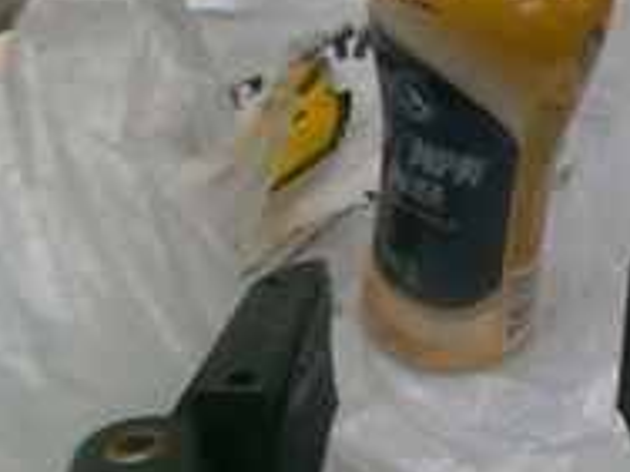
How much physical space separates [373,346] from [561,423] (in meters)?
0.07

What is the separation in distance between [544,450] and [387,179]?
9.4 cm

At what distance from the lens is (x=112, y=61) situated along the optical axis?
22.9 centimetres

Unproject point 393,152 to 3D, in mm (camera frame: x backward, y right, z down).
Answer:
(-201, 22, -23)

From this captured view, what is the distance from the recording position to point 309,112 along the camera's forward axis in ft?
1.06

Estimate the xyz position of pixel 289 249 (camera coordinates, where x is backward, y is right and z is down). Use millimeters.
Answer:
(-282, -9, 5)

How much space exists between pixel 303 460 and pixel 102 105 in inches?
6.61

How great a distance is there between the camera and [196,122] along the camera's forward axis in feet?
0.73

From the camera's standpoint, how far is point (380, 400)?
0.747 ft

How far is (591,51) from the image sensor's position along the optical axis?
170mm

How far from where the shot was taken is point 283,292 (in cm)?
9.4

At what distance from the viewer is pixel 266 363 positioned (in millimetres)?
76

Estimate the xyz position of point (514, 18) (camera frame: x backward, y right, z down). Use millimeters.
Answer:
(-159, 44, -48)

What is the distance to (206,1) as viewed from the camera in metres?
0.47

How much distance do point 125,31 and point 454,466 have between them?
0.538 ft

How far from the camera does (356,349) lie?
243 millimetres

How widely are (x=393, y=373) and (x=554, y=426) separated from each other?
5.4cm
